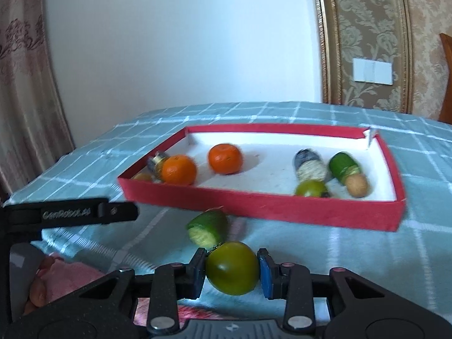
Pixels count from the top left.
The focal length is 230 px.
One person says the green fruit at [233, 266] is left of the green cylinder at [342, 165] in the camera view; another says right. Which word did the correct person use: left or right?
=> left
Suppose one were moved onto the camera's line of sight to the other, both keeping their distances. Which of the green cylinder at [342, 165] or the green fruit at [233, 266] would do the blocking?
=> the green fruit
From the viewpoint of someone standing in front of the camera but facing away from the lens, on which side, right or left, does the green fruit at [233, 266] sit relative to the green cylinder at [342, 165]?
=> left
